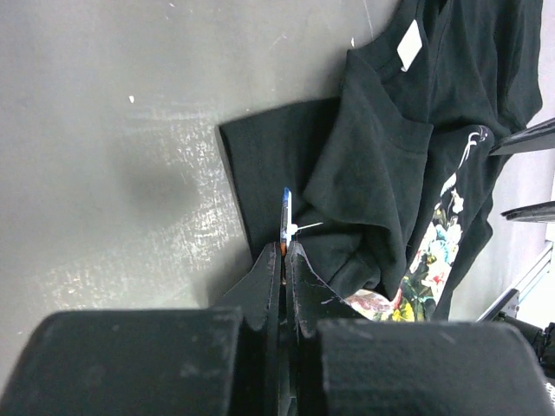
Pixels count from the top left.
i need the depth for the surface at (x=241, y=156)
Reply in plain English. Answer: That's 205mm.
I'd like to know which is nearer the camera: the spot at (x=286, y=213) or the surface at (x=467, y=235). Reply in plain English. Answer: The spot at (x=286, y=213), it seems.
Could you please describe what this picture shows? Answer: A black gripper with a thin blue and white object at its fingertips is above a dark garment with a colourful floral print, lying on a plain grey surface, with parts of other dark, metallic equipment at the right.
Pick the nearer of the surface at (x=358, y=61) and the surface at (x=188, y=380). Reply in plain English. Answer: The surface at (x=188, y=380), I think.
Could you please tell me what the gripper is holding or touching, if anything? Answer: The gripper is holding a thin blue and white object between its fingertips.
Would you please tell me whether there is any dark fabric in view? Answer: Yes, there is dark fabric lying on the surface.
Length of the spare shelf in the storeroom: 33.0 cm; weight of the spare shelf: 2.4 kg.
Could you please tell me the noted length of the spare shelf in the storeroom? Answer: The noted length of the spare shelf is 33.0 cm.
